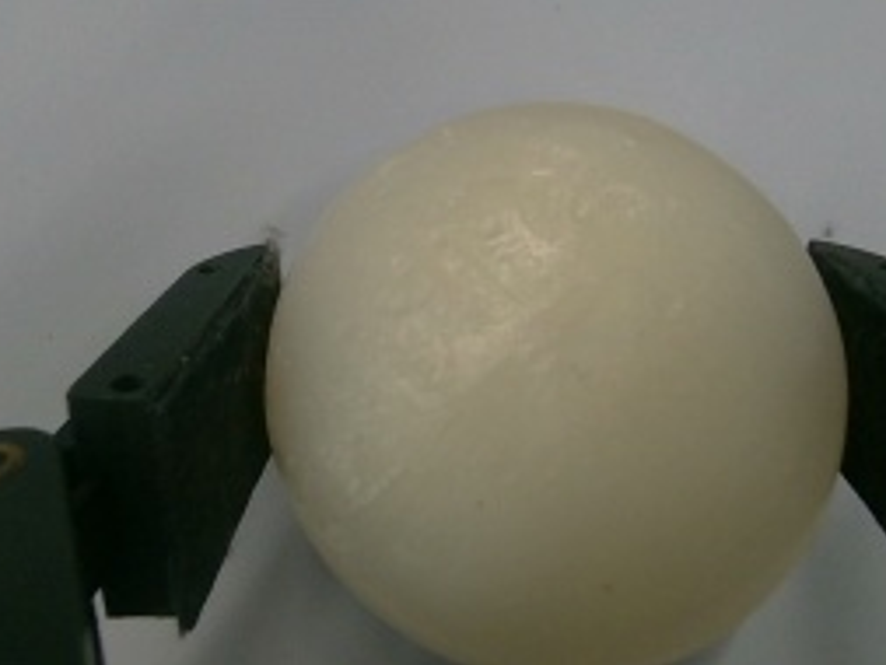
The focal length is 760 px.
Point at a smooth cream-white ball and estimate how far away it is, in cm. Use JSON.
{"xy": [558, 362], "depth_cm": 7.0}
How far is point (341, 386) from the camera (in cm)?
7.4
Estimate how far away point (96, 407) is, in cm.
6.5
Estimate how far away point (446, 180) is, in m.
0.080
